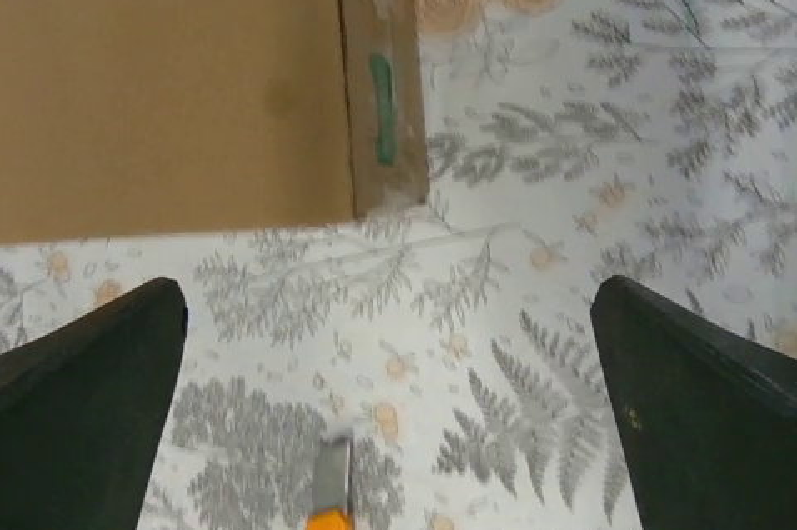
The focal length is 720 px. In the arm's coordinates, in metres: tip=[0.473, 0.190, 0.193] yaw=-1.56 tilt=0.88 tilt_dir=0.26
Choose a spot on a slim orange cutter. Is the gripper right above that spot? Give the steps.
Slim orange cutter: at (339, 529)
Where the gripper would land: (512, 228)
Offset right in the image ≈ -0.082 m
Offset up in the image ≈ -0.146 m
Image right, in the arm's axes = (cos(yaw), sin(yaw)) = (cos(-1.56), sin(-1.56)) = (0.011, -1.000)
Image up, in the arm's axes = (-sin(yaw), cos(yaw)) = (1.000, 0.011)
Move = offset right × image right + offset up × image up = -0.082 × (0.011, -1.000) + (-0.146) × (1.000, 0.011) = (-0.147, 0.080) m
New position = tip + move = (0.473, 0.190) + (-0.147, 0.080) = (0.326, 0.270) m
Distance to move = √((-0.147)² + 0.080²) = 0.167 m
Lined up (within 0.02 m)? 0.167 ≥ 0.02, so no
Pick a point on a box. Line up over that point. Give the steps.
Box: at (180, 52)
Where the gripper would land: (512, 228)
Offset right in the image ≈ -0.106 m
Offset up in the image ≈ 0.070 m
Image right, in the arm's axes = (cos(yaw), sin(yaw)) = (cos(-1.56), sin(-1.56)) = (0.011, -1.000)
Image up, in the arm's axes = (-sin(yaw), cos(yaw)) = (1.000, 0.011)
Move = offset right × image right + offset up × image up = -0.106 × (0.011, -1.000) + 0.070 × (1.000, 0.011) = (0.069, 0.107) m
New position = tip + move = (0.473, 0.190) + (0.069, 0.107) = (0.542, 0.297) m
Distance to move = √(0.069² + 0.107²) = 0.127 m
Lined up to begin with (within 0.02 m)? 0.127 ≥ 0.02, so no
